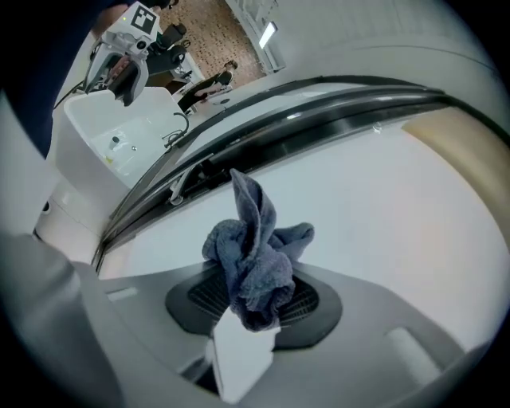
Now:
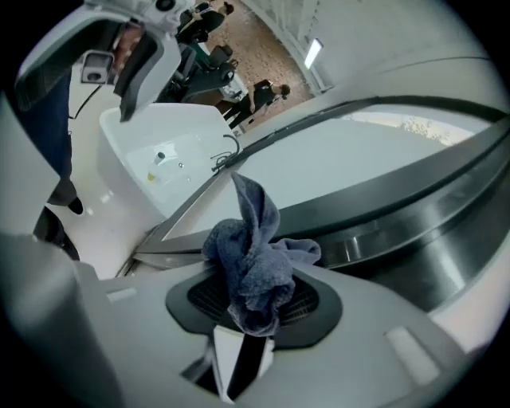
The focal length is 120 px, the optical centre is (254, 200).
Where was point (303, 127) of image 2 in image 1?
[249, 104]
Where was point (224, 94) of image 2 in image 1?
[174, 75]
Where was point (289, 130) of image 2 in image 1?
[238, 107]
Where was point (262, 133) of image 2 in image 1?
[212, 111]
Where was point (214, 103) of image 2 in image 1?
[164, 84]
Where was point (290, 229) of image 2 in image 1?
[208, 145]
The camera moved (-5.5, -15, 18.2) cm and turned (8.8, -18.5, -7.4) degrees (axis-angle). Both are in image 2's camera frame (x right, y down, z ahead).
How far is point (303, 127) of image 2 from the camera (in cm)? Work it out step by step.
Match in image 1: (249, 104)
Lens distortion: too large to triangulate
Depth by eye ≈ 142.9 cm
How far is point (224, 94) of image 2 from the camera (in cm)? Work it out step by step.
Match in image 1: (174, 75)
Lens distortion: too large to triangulate
Depth by eye ≈ 133.0 cm
